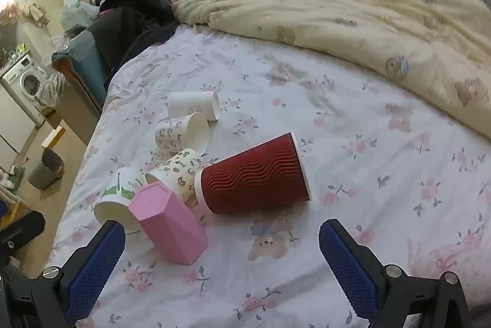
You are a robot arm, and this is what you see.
Suppose a detector swapped the horizontal pixel positions of the red ribbed cup @ (x=266, y=177) and the green-print cup @ (x=112, y=206), with x growing rightward. Would the x-value it gives the red ribbed cup @ (x=266, y=177) be too large or too small?
(A) too small
(B) too large
-> A
In the camera's image, would moving the red ribbed cup @ (x=266, y=177) straight to the left head it toward the green-print cup @ (x=112, y=206)?
(A) no
(B) yes
-> B
